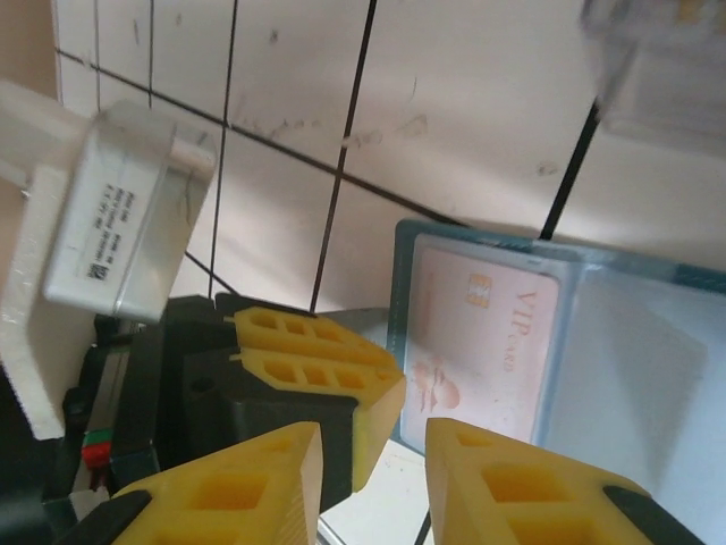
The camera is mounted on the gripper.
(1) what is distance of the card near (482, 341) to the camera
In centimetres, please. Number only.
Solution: 17.2
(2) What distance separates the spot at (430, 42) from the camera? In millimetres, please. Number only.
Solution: 167
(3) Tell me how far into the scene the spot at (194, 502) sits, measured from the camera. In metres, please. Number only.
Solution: 0.064
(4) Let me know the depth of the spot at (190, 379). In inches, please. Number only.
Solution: 4.7
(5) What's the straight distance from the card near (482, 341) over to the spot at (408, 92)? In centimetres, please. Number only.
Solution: 10.2
